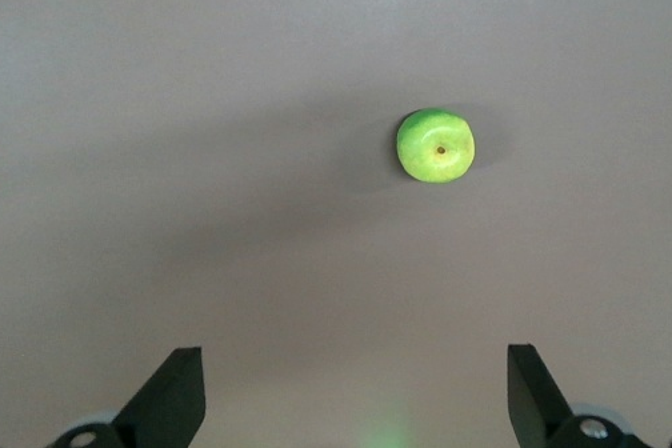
<question>Give the two-axis move, ignoring depth, that centers the gripper on the green apple located at (435,144).</question>
<answer>right 0.060 metres; up 0.041 metres</answer>
<question>The green apple located at (435,144) — how far ahead of the fingertips along the approach axis?</question>
<answer>0.363 metres</answer>
